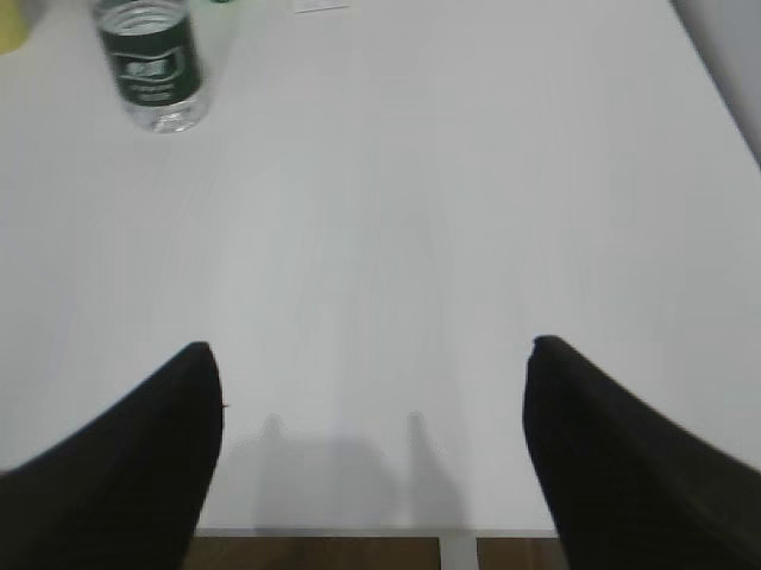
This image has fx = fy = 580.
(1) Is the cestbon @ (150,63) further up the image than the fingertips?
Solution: Yes
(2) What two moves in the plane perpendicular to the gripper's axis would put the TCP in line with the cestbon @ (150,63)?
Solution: 13.9 cm left and 3.4 cm up
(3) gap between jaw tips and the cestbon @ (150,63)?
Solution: About 33.1 cm
